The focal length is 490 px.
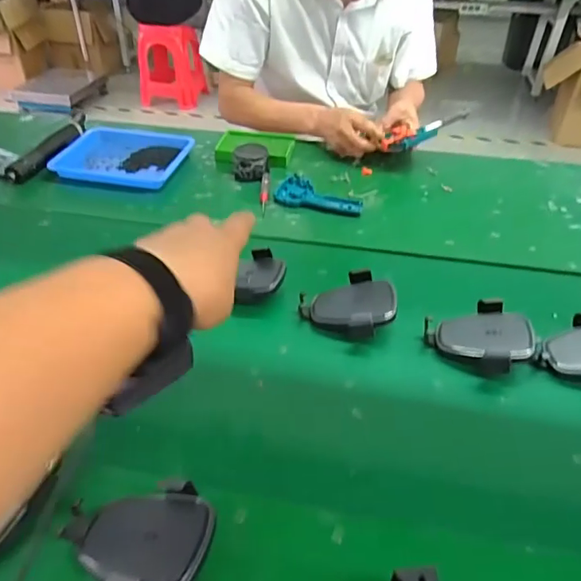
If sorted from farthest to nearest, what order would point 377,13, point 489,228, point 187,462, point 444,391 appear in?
point 377,13 → point 489,228 → point 444,391 → point 187,462

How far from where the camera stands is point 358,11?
1.001 m

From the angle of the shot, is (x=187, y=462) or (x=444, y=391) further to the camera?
(x=444, y=391)

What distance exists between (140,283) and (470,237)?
0.588 meters

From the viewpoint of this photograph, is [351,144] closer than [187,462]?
No

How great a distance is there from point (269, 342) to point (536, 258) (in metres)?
0.415

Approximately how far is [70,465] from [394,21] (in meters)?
1.047

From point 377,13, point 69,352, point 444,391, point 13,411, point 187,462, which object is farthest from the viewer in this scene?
point 377,13

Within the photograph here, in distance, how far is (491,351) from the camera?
54.8 cm

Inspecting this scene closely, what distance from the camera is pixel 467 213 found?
78.5 centimetres

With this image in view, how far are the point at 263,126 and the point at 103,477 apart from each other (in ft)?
2.582

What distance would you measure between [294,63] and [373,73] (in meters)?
0.179

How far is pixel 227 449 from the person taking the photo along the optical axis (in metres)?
0.467

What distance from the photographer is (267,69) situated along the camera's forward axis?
1081mm

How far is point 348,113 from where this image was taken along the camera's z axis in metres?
0.888

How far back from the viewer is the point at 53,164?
2.878 ft

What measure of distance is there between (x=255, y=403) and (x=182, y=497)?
13.7cm

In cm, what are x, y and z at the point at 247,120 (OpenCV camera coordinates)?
(-9.0, -35.1, 101.1)

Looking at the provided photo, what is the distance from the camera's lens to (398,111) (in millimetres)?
942

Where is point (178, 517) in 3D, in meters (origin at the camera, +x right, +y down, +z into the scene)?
(-0.088, 0.178, 0.383)

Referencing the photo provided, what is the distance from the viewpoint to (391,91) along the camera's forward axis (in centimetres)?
116.7

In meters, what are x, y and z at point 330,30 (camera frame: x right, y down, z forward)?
(0.083, -0.538, 1.014)

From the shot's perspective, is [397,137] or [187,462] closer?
[187,462]
